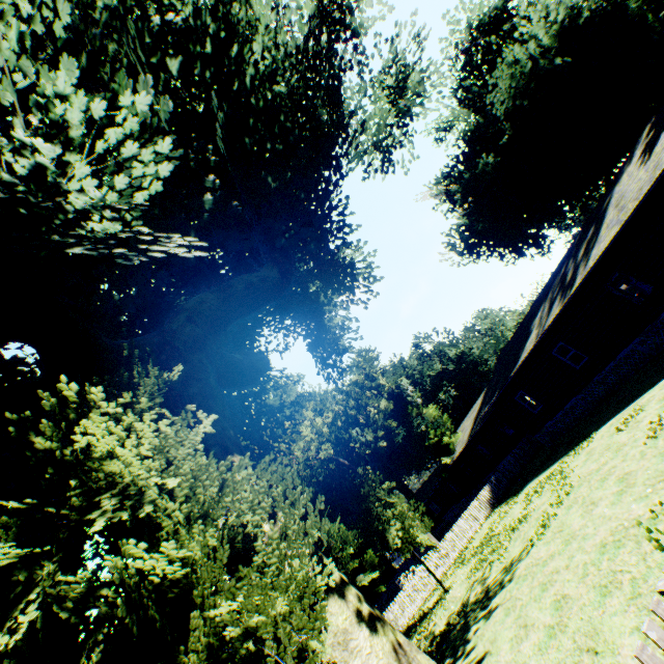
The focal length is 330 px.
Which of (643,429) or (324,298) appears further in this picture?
(324,298)

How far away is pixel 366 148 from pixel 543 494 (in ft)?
69.0

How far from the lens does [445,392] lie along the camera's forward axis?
4722 cm

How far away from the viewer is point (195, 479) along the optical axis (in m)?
5.15

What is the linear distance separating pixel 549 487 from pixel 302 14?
27.0 meters

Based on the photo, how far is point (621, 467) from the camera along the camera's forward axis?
9.45 metres

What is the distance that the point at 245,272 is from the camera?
2425 cm

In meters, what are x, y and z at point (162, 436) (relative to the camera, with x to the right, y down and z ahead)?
(-2.89, 1.78, 5.65)

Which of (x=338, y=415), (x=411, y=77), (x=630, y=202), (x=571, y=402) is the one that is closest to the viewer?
(x=630, y=202)

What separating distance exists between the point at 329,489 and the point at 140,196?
40.2 m

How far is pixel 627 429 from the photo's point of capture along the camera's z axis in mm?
11617

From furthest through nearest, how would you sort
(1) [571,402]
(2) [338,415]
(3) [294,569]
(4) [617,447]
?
(2) [338,415] > (1) [571,402] > (4) [617,447] > (3) [294,569]

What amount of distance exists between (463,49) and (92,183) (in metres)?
41.3

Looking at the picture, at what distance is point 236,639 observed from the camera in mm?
3850

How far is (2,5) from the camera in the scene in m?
5.80

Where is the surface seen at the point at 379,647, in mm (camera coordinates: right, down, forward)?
(936, 6263, 6582)

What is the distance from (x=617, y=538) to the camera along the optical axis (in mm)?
6840

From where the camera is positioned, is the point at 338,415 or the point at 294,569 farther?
the point at 338,415

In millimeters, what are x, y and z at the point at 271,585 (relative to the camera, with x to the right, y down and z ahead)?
(-798, 3337, 4367)

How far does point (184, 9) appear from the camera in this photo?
1469cm

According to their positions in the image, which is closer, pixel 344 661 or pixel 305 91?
pixel 344 661

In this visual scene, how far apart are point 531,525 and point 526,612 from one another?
6.09 m

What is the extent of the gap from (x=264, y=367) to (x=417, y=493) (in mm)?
52563
